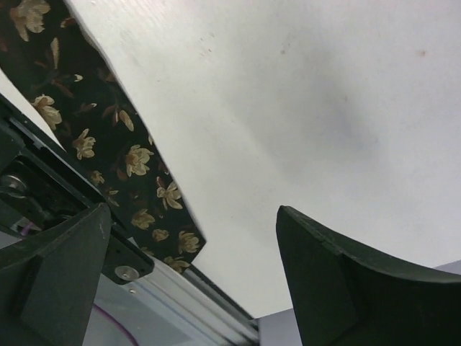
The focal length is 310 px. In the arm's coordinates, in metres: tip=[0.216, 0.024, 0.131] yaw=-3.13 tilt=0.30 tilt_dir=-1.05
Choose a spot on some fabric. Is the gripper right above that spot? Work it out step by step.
Fabric: at (28, 32)
Spot straight below the gripper: (217, 107)
Gap right in the image ≈ -0.127 m
Gap up in the image ≈ 0.058 m
Image right, in the arm's axes = (cos(yaw), sin(yaw)) = (cos(-3.13), sin(-3.13)) = (-1.000, -0.012)
Image up, in the arm's axes = (-sin(yaw), cos(yaw)) = (0.012, -1.000)
Move = gap right × image right + gap up × image up = -0.127 × (-1.000, -0.012) + 0.058 × (0.012, -1.000) = (0.128, -0.056) m
Target = tip + move = (0.216, 0.024) + (0.128, -0.056) = (0.344, -0.032) m
Length of the move = √(0.128² + (-0.056)²) = 0.140 m
Lined up (within 0.02 m)? 0.140 ≥ 0.02, so no
